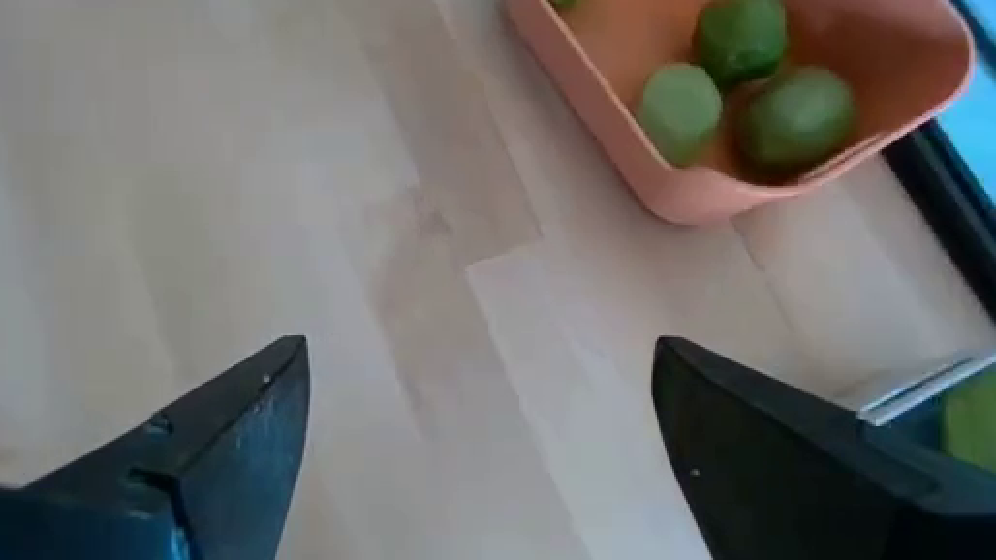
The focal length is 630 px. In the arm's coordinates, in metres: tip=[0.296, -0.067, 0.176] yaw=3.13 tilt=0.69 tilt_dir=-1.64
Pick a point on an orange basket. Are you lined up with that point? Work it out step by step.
Orange basket: at (876, 28)
Going straight down, the gripper lands at: (428, 435)
Offset right in the picture ≈ 0.209 m
Offset up in the picture ≈ 0.182 m
Picture right, in the arm's axes = (cos(yaw), sin(yaw)) = (cos(3.13), sin(3.13)) = (-1.000, 0.012)
Picture up, in the arm's axes = (-sin(yaw), cos(yaw)) = (-0.012, -1.000)
Move = offset right × picture right + offset up × picture up = 0.209 × (-1.000, 0.012) + 0.182 × (-0.012, -1.000) = (-0.211, -0.179) m
Target = tip + move = (0.296, -0.067) + (-0.211, -0.179) = (0.085, -0.246) m
Distance to move = √((-0.211)² + (-0.179)²) = 0.277 m
Lined up (within 0.02 m)? 0.277 ≥ 0.02, so no
